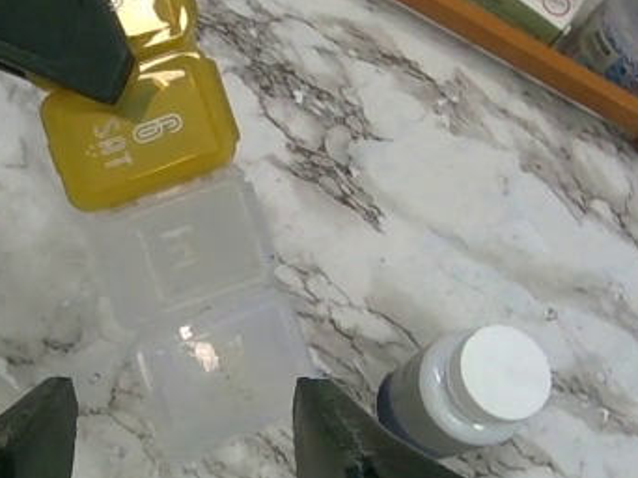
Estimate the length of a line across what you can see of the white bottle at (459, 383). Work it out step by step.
Real size: about 4.7 cm
Endpoints: (431, 345), (501, 440)
Apparent size = sqrt((501 - 431)^2 + (440 - 345)^2) = 118 px
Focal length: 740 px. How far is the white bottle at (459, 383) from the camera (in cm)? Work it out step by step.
Depth = focal length * real size / apparent size = 740 * 4.7 / 118 = 29.5 cm
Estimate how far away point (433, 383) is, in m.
0.303
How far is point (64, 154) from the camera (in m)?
0.165
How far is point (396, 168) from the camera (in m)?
0.412
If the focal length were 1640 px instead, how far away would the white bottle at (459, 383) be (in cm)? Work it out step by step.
Depth = focal length * real size / apparent size = 1640 * 4.7 / 118 = 65.3 cm
